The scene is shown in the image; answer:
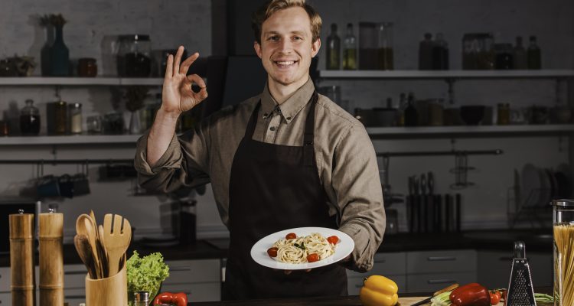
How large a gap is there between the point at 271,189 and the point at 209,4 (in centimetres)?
286

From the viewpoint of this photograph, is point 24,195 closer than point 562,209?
No

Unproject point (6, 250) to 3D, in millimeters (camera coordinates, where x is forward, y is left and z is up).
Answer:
(4441, 1649, -574)

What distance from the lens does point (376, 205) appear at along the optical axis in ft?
8.17

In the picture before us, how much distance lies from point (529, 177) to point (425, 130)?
1.00 meters

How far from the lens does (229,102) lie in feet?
14.8

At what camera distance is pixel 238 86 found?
4492 millimetres

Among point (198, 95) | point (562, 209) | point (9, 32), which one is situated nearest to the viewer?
point (562, 209)

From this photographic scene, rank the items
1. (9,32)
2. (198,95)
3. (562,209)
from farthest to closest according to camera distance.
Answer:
(9,32), (198,95), (562,209)

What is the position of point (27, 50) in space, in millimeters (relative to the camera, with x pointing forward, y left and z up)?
(4969, 1704, 677)

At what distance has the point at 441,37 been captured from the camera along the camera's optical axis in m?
5.38

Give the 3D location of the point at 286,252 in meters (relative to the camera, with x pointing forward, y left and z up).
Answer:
(2.17, 0.00, -0.29)

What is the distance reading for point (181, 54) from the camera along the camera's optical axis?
2.47m

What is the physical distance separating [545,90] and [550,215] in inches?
36.6

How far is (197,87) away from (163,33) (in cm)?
63

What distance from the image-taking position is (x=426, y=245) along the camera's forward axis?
15.6ft

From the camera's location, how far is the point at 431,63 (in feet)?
17.5

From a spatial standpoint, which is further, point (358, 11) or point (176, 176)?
point (358, 11)

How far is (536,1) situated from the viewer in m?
5.63

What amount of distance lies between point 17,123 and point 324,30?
2171 millimetres

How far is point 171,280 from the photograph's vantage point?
14.6ft

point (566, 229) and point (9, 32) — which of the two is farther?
point (9, 32)

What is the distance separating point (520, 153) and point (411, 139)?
856mm
